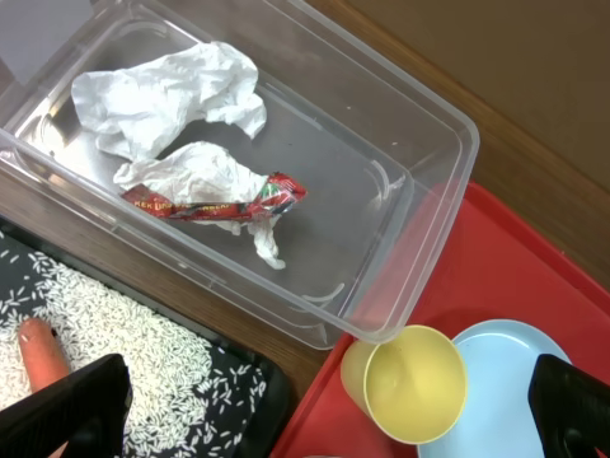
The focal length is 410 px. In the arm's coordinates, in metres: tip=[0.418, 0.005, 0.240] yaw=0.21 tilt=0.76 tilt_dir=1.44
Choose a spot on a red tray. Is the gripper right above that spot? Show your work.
Red tray: at (503, 277)
Going straight down, the gripper lands at: (236, 348)
Error right in the image ≈ 0.261 m
Error up in the image ≈ 0.068 m
Image right, in the arm's axes = (cos(yaw), sin(yaw)) = (cos(0.21), sin(0.21)) = (0.978, 0.208)
Image up, in the arm's axes = (-sin(yaw), cos(yaw)) = (-0.208, 0.978)
Move = error right × image right + error up × image up = 0.261 × (0.978, 0.208) + 0.068 × (-0.208, 0.978) = (0.241, 0.121) m
Target = tip + move = (0.418, 0.005) + (0.241, 0.121) = (0.659, 0.126) m
Length of the move = √(0.241² + 0.121²) = 0.270 m
Lined up (within 0.02 m)? 0.270 ≥ 0.02, so no
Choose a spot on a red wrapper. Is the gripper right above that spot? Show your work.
Red wrapper: at (284, 191)
Going straight down, the gripper lands at: (236, 348)
Error right in the image ≈ 0.023 m
Error up in the image ≈ 0.113 m
Image right, in the arm's axes = (cos(yaw), sin(yaw)) = (cos(0.21), sin(0.21)) = (0.978, 0.208)
Image up, in the arm's axes = (-sin(yaw), cos(yaw)) = (-0.208, 0.978)
Move = error right × image right + error up × image up = 0.023 × (0.978, 0.208) + 0.113 × (-0.208, 0.978) = (-0.001, 0.115) m
Target = tip + move = (0.418, 0.005) + (-0.001, 0.115) = (0.417, 0.120) m
Length of the move = √((-0.001)² + 0.115²) = 0.115 m
Lined up (within 0.02 m)? 0.115 ≥ 0.02, so no
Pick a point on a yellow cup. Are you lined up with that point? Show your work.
Yellow cup: at (404, 377)
Going straight down, the gripper lands at: (236, 348)
Error right in the image ≈ 0.130 m
Error up in the image ≈ -0.020 m
Image right, in the arm's axes = (cos(yaw), sin(yaw)) = (cos(0.21), sin(0.21)) = (0.978, 0.208)
Image up, in the arm's axes = (-sin(yaw), cos(yaw)) = (-0.208, 0.978)
Move = error right × image right + error up × image up = 0.130 × (0.978, 0.208) + (-0.020) × (-0.208, 0.978) = (0.131, 0.007) m
Target = tip + move = (0.418, 0.005) + (0.131, 0.007) = (0.549, 0.012) m
Length of the move = √(0.131² + 0.007²) = 0.131 m
Lined up (within 0.02 m)? 0.131 ≥ 0.02, so no
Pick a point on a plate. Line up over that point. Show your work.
Plate: at (501, 345)
Going straight down, the gripper lands at: (236, 348)
Error right in the image ≈ 0.250 m
Error up in the image ≈ 0.003 m
Image right, in the arm's axes = (cos(yaw), sin(yaw)) = (cos(0.21), sin(0.21)) = (0.978, 0.208)
Image up, in the arm's axes = (-sin(yaw), cos(yaw)) = (-0.208, 0.978)
Move = error right × image right + error up × image up = 0.250 × (0.978, 0.208) + 0.003 × (-0.208, 0.978) = (0.244, 0.055) m
Target = tip + move = (0.418, 0.005) + (0.244, 0.055) = (0.662, 0.060) m
Length of the move = √(0.244² + 0.055²) = 0.250 m
Lined up before moving (within 0.02 m)? 0.250 ≥ 0.02, so no
